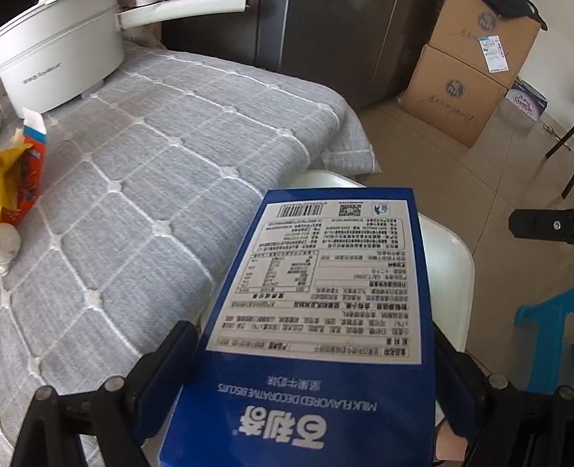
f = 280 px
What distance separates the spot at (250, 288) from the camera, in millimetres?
roughly 118 millimetres
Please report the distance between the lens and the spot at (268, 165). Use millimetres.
roughly 226 millimetres
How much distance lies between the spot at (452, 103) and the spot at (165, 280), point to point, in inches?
roughly 41.3 inches
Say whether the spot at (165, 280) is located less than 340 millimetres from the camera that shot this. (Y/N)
Y
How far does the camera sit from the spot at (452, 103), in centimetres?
roughly 80.5 centimetres
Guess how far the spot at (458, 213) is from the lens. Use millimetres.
roughly 667 millimetres
